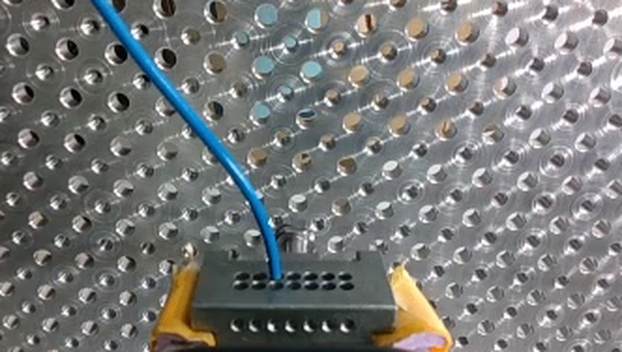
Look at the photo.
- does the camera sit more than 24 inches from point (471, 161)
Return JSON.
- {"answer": false}
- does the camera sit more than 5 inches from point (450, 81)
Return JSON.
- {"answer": true}
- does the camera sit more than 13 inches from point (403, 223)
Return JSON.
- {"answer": false}
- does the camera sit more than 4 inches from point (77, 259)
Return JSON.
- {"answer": true}
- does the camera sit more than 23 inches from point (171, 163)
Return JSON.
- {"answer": false}
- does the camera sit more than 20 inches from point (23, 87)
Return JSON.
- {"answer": false}
